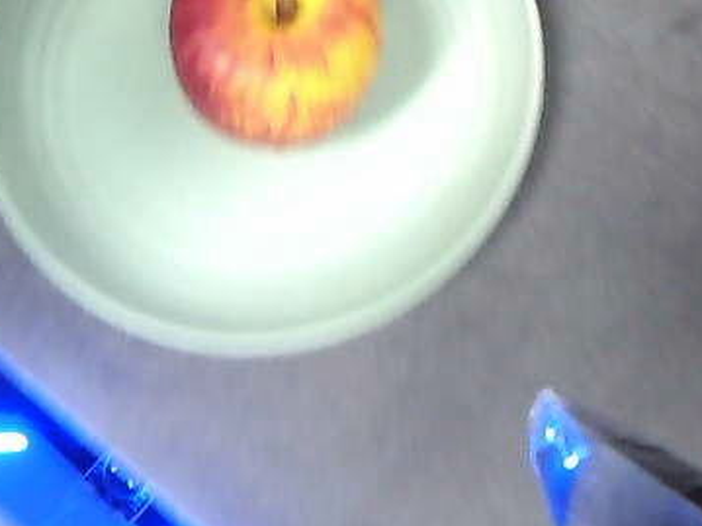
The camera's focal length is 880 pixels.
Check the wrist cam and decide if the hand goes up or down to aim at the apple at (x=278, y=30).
Up.
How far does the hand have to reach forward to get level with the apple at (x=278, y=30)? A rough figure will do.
0.15 meters.
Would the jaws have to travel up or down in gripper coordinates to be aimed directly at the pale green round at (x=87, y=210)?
Down.
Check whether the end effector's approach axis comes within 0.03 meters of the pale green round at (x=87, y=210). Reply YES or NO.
NO.
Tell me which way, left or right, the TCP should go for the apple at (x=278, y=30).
Right.
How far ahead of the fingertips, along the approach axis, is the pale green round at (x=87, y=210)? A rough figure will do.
0.20 meters.
